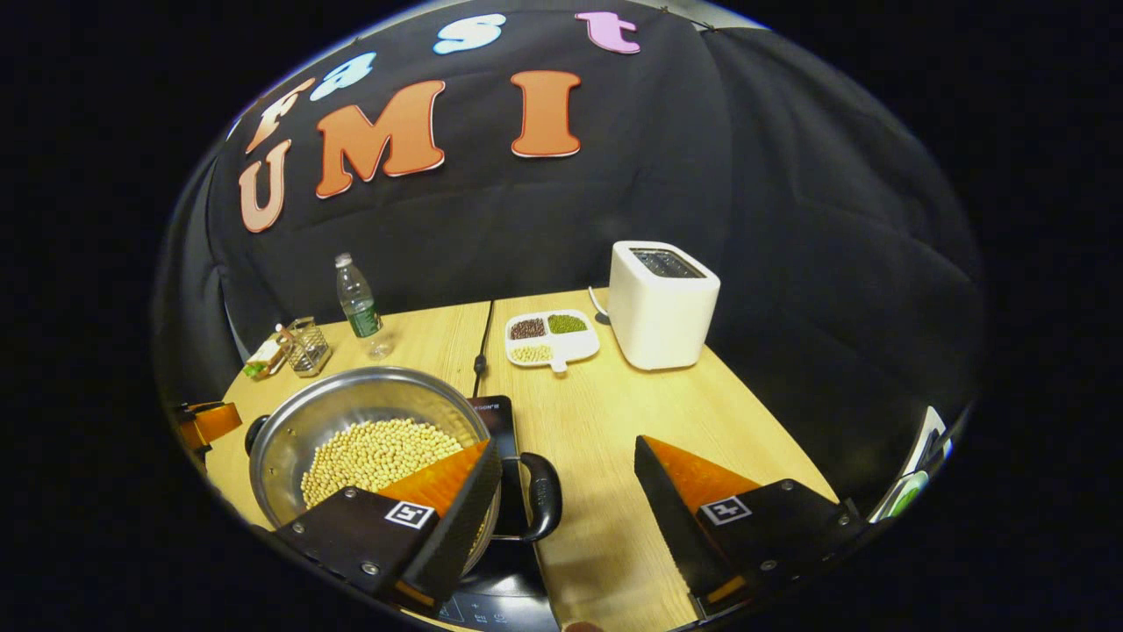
If a divider were set up midway between the toaster and the bottle located at (x=358, y=307), which compartment would the bottle located at (x=358, y=307) end up in, from the camera's view: left or right?
[a] right
[b] left
Answer:
[b]
Would you need to add to the bottle located at (x=358, y=307)'s x-coordinate to reach the centre's x?
[a] yes
[b] no
Answer:
[a]
